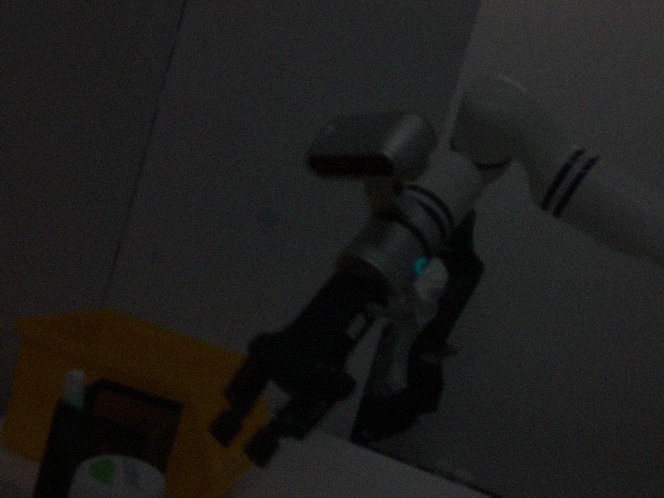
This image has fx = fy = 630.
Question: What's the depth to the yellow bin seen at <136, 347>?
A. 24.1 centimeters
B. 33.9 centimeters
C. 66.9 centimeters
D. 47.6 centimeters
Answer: C

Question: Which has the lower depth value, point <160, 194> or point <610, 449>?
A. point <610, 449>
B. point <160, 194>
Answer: B

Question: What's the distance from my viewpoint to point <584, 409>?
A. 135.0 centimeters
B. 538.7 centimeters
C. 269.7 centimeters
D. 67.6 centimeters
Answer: C

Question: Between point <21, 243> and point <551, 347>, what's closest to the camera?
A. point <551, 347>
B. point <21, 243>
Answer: B

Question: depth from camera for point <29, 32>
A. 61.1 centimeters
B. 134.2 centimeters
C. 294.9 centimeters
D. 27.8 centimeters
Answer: A

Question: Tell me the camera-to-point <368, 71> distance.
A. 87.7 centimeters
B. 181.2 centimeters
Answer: A

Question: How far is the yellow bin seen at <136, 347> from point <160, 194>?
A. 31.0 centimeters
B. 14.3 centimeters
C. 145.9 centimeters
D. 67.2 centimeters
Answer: A

